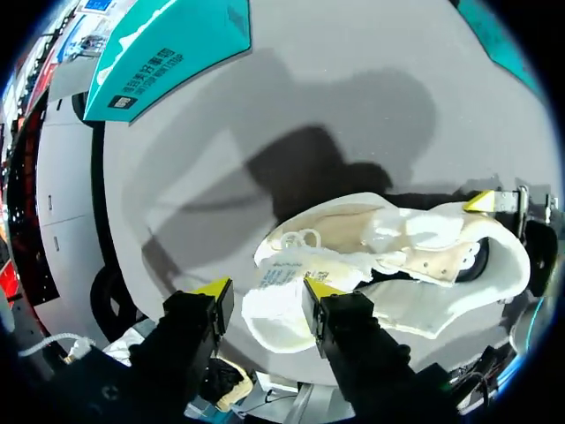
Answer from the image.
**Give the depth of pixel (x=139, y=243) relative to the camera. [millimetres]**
approx. 381 millimetres

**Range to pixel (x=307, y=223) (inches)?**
approx. 7.3 inches

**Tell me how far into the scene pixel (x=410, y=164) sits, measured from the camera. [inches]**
approx. 6.1 inches

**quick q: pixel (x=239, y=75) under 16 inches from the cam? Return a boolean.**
true

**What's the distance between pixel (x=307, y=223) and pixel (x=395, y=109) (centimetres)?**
approx. 15.8 centimetres

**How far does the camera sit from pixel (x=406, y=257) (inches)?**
approx. 5.8 inches

